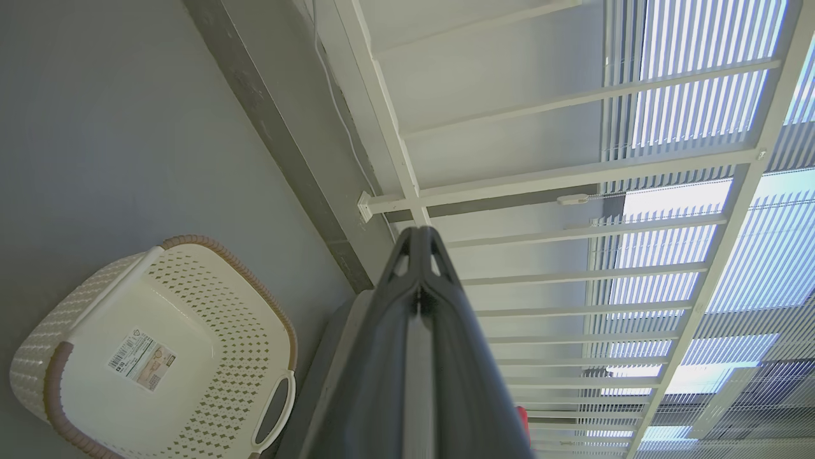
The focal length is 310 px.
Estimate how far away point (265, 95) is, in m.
0.595
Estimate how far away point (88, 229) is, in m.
0.364
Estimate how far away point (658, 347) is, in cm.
122.5
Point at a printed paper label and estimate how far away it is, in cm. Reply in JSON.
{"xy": [142, 359], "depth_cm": 39.9}
